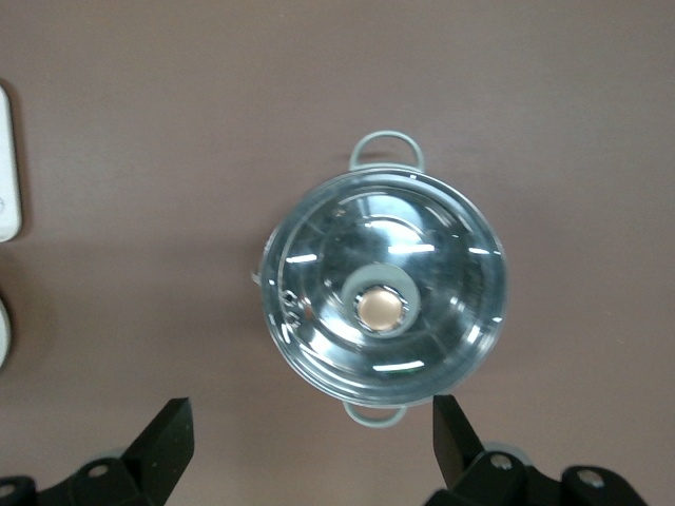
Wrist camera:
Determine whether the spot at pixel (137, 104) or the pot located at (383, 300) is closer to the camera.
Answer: The pot located at (383, 300), by the look of it.
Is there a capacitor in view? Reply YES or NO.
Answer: NO.
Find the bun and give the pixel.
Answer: I'd need a view that shows the bun, and this one doesn't.
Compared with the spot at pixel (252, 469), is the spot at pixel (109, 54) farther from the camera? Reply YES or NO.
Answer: NO.
